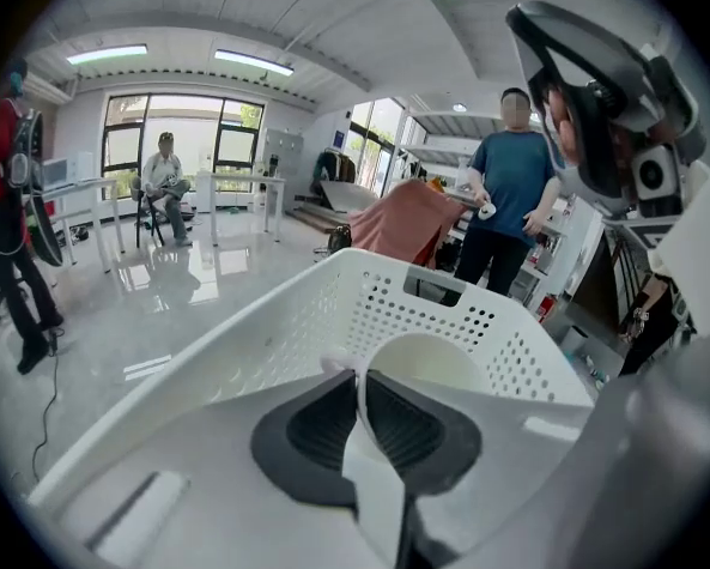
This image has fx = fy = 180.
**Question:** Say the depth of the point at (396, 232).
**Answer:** 1.02 m.

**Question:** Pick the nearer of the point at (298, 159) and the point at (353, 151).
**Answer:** The point at (298, 159), I think.

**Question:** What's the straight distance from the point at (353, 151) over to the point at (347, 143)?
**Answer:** About 0.34 m, straight-line.

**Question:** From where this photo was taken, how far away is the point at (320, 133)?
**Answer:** Roughly 3.81 m.

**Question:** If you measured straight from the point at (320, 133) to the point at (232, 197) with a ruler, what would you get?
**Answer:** The distance is about 2.71 m.

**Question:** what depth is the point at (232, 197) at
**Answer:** I'd estimate 3.36 m.

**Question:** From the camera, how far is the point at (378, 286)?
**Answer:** Somewhere near 0.26 m.

